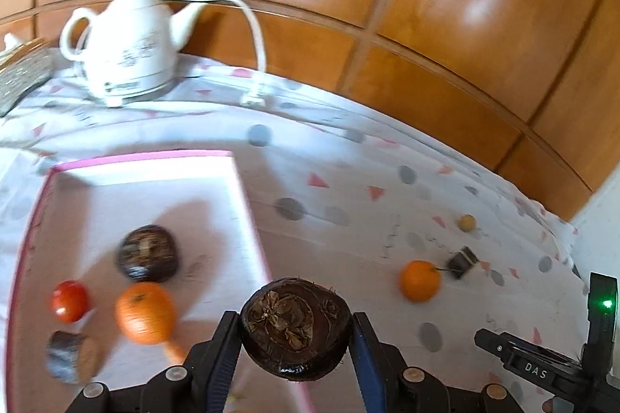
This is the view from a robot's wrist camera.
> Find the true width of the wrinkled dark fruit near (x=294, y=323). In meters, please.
Around 0.044 m.
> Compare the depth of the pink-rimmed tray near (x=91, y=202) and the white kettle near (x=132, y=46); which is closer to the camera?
The pink-rimmed tray.
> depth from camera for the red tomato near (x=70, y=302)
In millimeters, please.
Around 144 mm.
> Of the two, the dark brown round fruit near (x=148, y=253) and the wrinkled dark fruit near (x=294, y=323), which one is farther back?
The dark brown round fruit.
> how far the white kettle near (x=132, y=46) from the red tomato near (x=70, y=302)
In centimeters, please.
Around 33.7 cm.
